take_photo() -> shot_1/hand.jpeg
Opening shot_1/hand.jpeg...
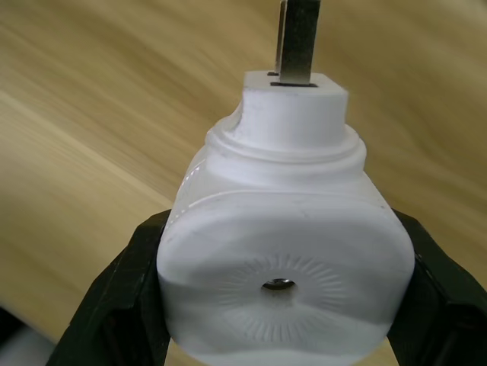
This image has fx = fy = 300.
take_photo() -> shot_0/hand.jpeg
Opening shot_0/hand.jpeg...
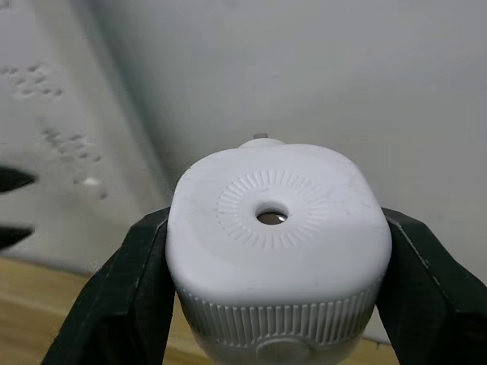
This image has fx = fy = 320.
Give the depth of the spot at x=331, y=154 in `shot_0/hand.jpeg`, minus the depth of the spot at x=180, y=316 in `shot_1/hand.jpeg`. 3 centimeters
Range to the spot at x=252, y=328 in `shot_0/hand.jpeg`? around 7 centimeters
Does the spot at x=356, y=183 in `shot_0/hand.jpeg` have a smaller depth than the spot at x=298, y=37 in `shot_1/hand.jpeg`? nope
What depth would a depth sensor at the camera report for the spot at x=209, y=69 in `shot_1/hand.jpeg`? around 16 centimeters
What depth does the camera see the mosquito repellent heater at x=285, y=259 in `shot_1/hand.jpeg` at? around 6 centimeters
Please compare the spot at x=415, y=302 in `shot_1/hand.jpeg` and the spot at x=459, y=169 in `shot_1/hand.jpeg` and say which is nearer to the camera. the spot at x=415, y=302 in `shot_1/hand.jpeg`
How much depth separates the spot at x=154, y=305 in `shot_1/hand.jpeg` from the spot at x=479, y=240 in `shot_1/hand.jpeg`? around 9 centimeters
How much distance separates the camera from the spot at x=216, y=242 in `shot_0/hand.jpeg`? around 7 centimeters
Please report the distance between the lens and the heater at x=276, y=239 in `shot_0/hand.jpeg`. around 7 centimeters
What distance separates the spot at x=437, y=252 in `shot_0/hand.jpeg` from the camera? around 7 centimeters
